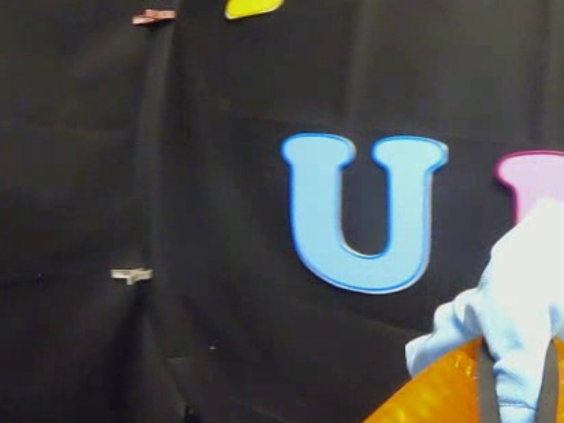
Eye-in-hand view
the point at [170, 117] distance to camera (millimeters) ... 1124
the point at [232, 304] depth from viewpoint (millimeters) ... 1029
sensor-to-point at [293, 274] distance (millimeters) ... 885
sensor-to-point at [223, 221] distance (millimeters) ... 1005
distance between the point at [190, 126] and the point at [223, 221] (millimeters) ... 265
estimated depth of the point at [353, 279] (millimeters) ... 791
